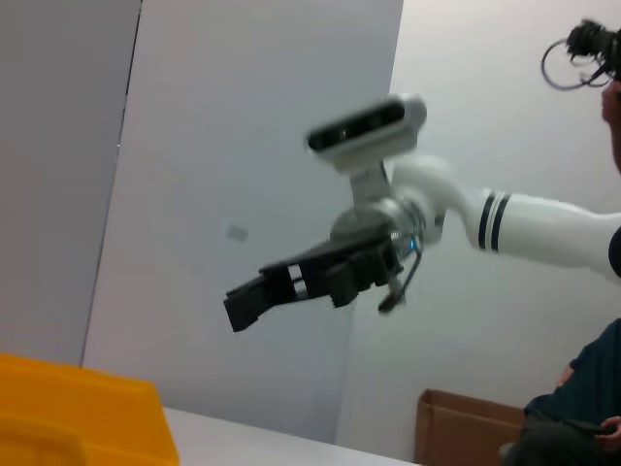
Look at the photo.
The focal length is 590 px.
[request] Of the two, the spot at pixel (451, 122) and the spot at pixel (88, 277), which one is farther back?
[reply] the spot at pixel (451, 122)
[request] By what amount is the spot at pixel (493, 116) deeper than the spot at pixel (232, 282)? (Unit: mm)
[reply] roughly 1751 millimetres
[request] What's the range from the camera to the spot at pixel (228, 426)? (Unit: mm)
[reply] roughly 798 millimetres
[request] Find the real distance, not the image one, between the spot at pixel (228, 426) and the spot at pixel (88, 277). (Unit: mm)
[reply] roughly 303 millimetres
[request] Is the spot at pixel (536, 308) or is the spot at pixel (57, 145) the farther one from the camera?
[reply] the spot at pixel (536, 308)
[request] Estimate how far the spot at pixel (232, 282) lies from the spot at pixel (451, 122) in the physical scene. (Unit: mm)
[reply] roughly 1994 millimetres
